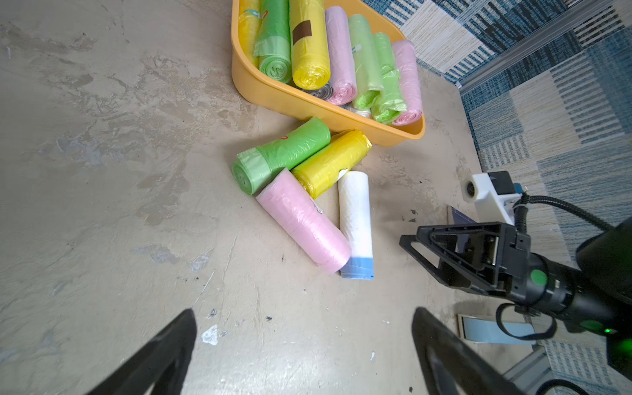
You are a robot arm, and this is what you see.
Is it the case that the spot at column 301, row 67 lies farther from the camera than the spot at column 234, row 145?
no
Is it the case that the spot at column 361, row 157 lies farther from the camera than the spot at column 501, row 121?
no
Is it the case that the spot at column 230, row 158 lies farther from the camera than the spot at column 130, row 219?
yes
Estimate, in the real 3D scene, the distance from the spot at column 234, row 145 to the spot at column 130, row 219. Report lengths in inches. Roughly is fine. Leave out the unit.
5
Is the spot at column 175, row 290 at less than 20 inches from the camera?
yes
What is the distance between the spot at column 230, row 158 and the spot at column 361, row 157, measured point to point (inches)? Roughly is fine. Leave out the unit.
8
